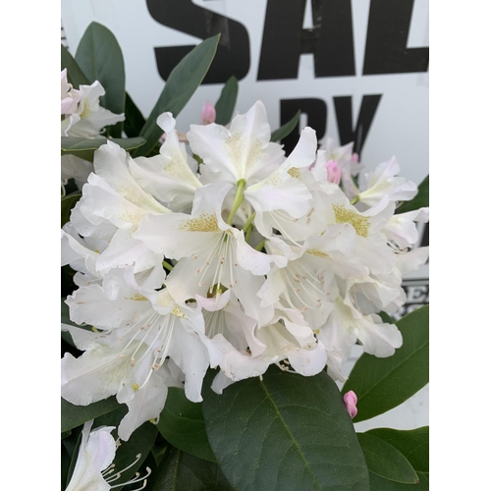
Which of the green leaf seen at x=179, y=89 and the rhododendron flower cluster seen at x=230, y=261 is at the front, depth-wise?

the rhododendron flower cluster

Which sits further from the lens, the small white flower seen at x=88, y=114 or the plant stem seen at x=237, y=200?

the small white flower

Let me know the length of the rhododendron flower cluster seen at x=230, y=261. In m, please.

approx. 0.161 m

the plant stem seen at x=237, y=200 how wide
In m, please.

approx. 0.003 m

